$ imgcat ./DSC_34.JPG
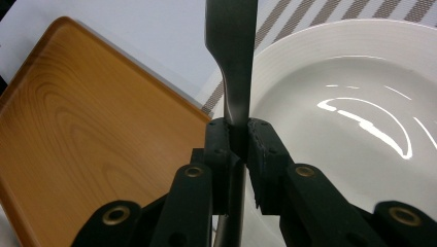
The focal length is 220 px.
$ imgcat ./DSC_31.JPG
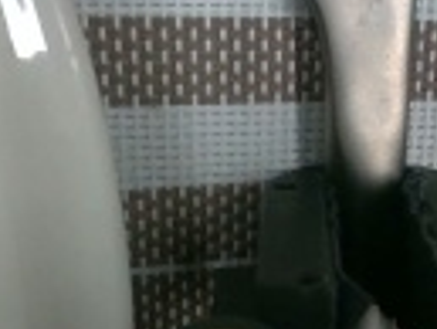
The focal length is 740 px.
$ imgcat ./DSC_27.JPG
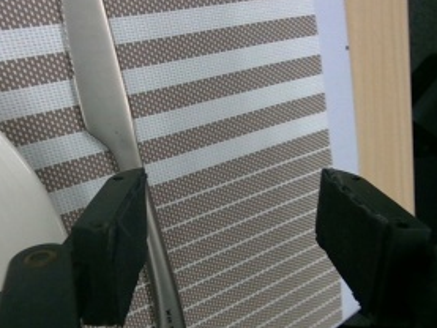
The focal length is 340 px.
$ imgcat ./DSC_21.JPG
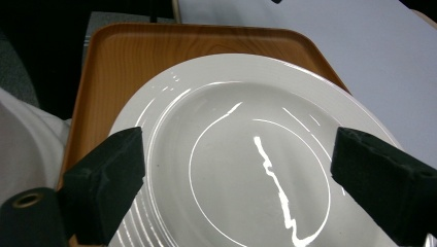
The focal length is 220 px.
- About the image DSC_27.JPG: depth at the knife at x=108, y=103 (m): 0.15
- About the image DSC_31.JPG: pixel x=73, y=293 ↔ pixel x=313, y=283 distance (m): 0.02
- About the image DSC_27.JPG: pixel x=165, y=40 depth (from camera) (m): 0.16
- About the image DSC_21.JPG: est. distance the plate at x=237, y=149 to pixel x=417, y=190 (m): 0.13
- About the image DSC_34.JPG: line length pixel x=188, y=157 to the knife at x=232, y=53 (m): 0.17
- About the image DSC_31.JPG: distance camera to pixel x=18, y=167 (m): 0.06
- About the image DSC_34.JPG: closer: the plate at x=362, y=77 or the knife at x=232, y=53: knife
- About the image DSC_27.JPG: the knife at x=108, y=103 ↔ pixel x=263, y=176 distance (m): 0.10
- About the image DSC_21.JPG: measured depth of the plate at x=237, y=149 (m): 0.19
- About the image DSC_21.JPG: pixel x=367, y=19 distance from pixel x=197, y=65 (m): 0.40
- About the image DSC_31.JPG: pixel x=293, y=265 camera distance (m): 0.07
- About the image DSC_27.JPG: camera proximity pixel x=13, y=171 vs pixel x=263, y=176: pixel x=13, y=171
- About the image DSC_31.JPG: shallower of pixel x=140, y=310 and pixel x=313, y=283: pixel x=313, y=283
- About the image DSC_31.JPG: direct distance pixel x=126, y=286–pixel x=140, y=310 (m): 0.04
